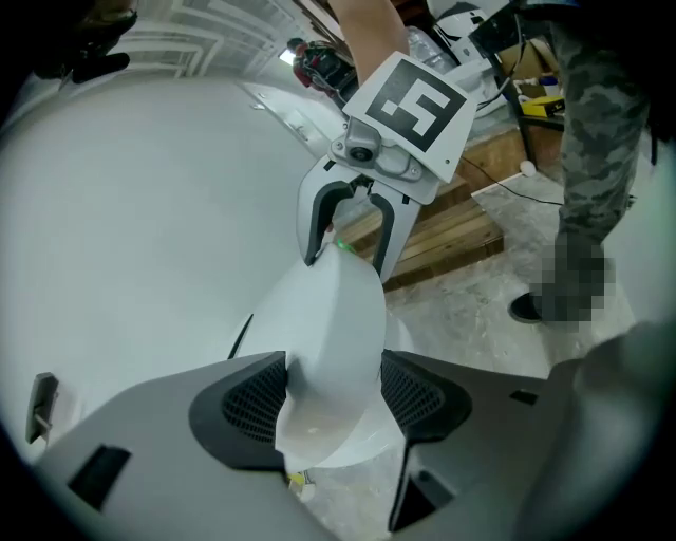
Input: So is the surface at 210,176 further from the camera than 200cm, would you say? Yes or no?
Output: No
